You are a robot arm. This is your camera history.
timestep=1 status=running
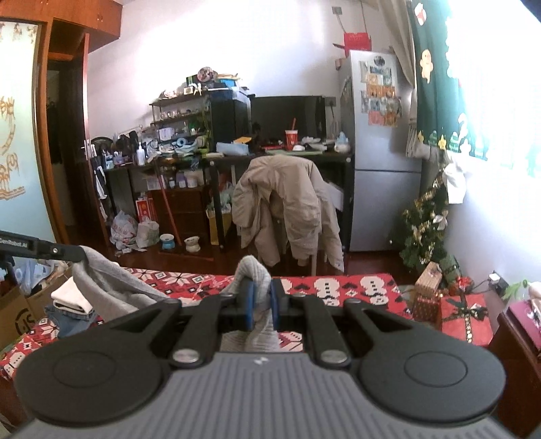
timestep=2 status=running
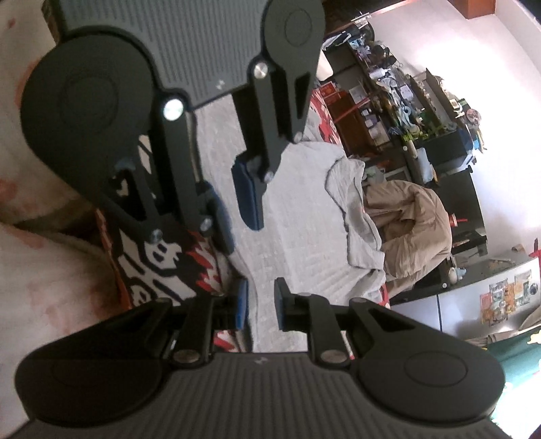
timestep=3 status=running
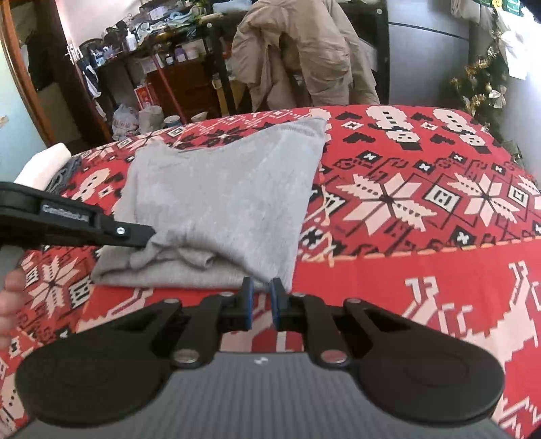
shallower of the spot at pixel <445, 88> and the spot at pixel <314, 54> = The spot at pixel <314, 54>.
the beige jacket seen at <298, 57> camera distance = 0.77 metres.
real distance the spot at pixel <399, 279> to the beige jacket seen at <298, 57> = 0.89 metres.
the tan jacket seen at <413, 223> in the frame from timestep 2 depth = 1.02 metres.
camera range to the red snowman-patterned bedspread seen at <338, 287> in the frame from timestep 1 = 0.63 metres.
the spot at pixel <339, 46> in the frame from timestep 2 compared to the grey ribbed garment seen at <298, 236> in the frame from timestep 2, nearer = The grey ribbed garment seen at <298, 236> in the frame from timestep 2.
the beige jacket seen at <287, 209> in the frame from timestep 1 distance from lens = 1.20 metres.
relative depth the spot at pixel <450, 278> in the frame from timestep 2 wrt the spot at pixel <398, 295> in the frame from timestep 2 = -0.20 metres.
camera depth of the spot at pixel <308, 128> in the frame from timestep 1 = 1.99 metres.
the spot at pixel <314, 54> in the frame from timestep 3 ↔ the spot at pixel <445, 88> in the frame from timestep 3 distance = 0.88 metres.
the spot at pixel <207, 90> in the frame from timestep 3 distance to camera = 1.51 metres.
